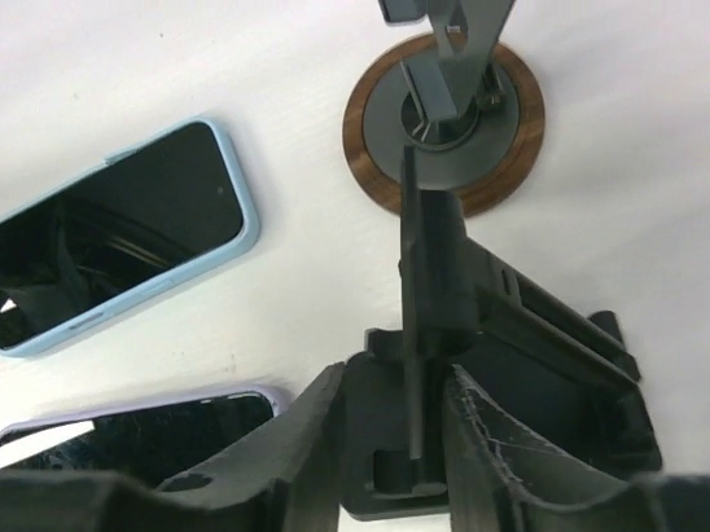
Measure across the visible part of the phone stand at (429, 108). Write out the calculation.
Real size: about 9.1 cm
Endpoints: (346, 108), (543, 108)
Apparent size = 543 - 346 = 197 px
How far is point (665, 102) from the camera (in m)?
0.24
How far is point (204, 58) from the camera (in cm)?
29.5
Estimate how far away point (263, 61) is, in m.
0.29
